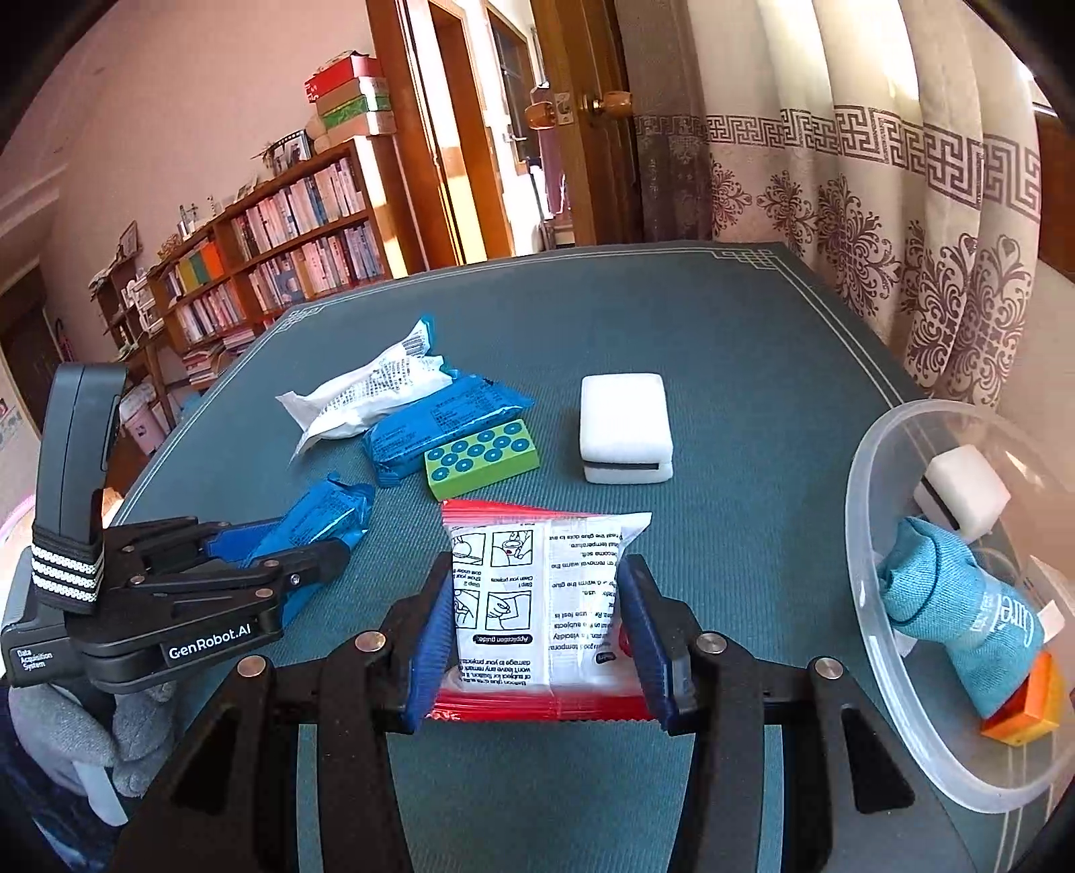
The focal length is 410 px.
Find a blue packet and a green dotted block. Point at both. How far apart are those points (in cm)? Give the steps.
Blue packet: pixel (471, 404), depth: about 24.6 cm
Green dotted block: pixel (483, 458), depth: about 21.7 cm
Offset across the image: about 3.4 cm
Depth offset = 24.6 - 21.7 = 2.9 cm
Total distance = sqrt(offset across the image^2 + depth offset^2) = sqrt(3.4^2 + 2.9^2) = 4.5 cm
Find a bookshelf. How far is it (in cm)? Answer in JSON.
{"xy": [319, 232], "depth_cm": 115.7}
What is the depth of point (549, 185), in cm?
231.6
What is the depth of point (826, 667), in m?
0.062
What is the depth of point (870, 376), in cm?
23.0
